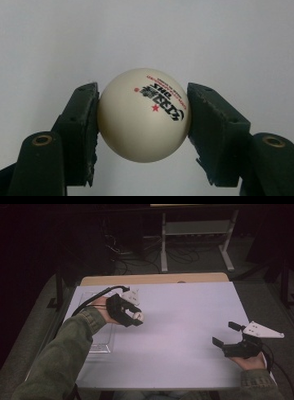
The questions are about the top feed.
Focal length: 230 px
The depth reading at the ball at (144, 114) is 7.2 centimetres.
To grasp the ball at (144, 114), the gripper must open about 3.2 centimetres.
